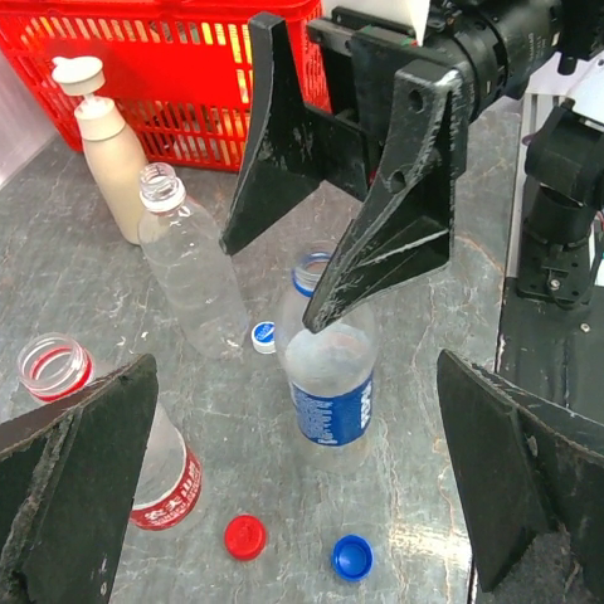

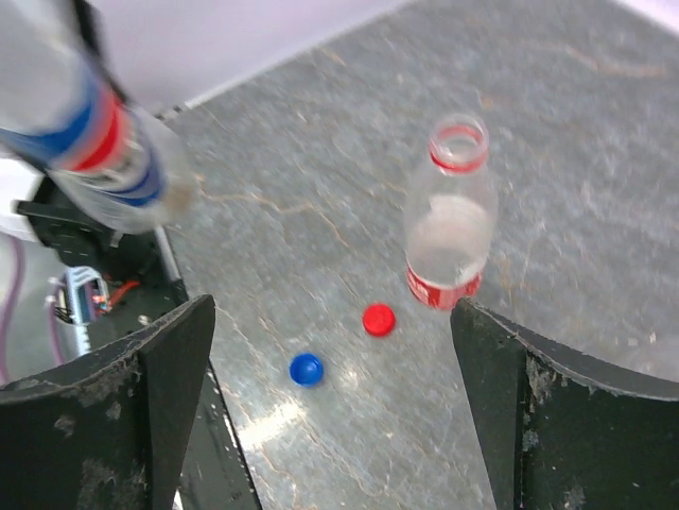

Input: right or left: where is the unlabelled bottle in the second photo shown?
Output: right
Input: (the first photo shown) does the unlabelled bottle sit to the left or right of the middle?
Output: left
